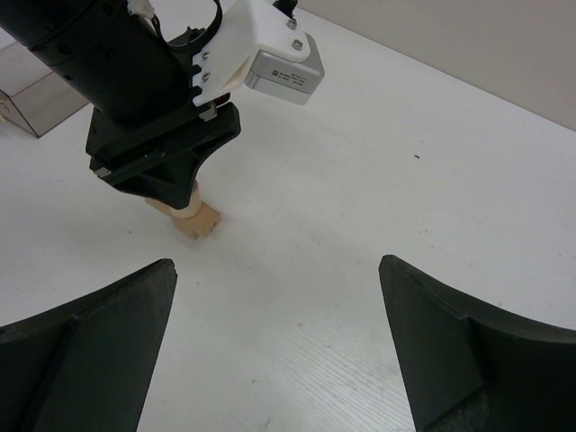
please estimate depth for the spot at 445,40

Roughly 520 millimetres from the viewpoint.

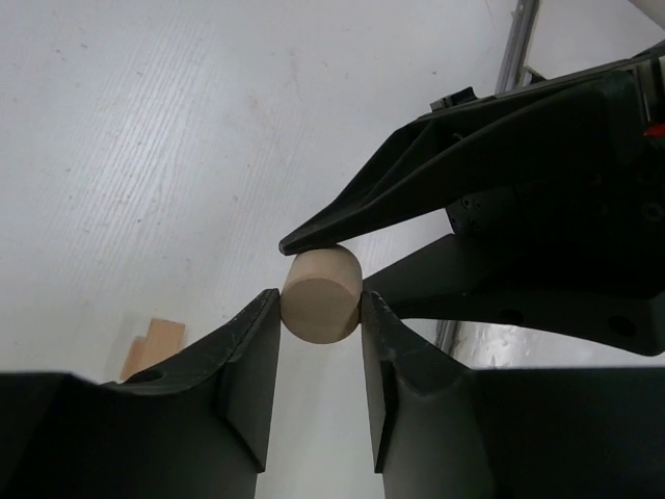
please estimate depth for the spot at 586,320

Roughly 127 millimetres from the viewpoint.

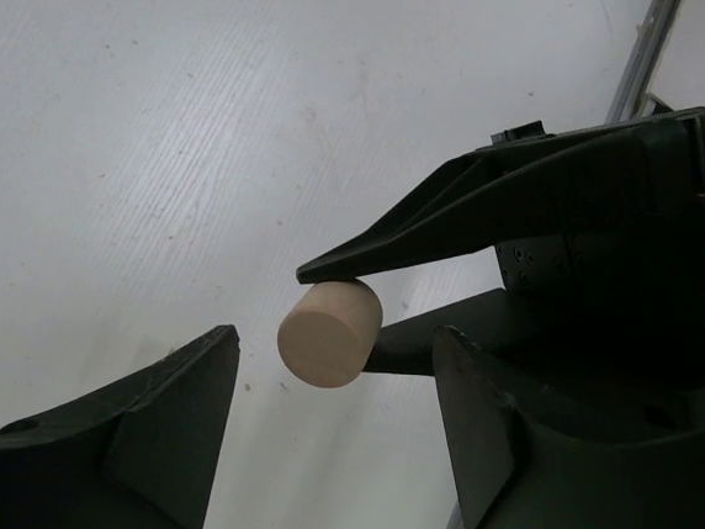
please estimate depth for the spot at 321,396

Roughly 381 millimetres from the viewpoint.

